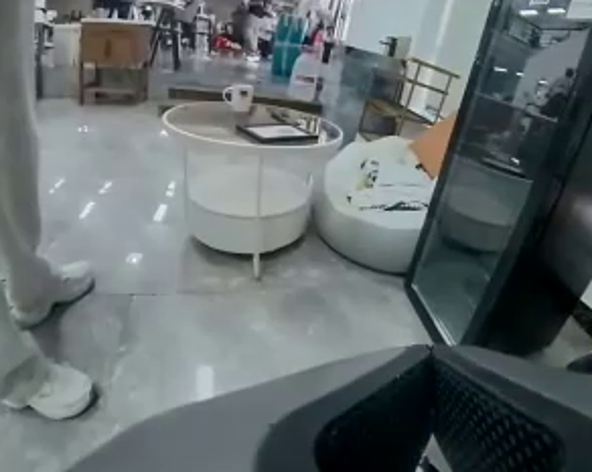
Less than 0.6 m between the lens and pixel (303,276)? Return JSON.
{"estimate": false}
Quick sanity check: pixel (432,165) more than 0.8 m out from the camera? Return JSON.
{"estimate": true}
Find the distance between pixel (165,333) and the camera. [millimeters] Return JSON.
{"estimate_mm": 853}
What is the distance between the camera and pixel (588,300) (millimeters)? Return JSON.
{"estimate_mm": 762}
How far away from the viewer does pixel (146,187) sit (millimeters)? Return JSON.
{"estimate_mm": 1522}
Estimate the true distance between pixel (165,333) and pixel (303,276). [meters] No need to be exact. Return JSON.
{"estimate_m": 0.45}
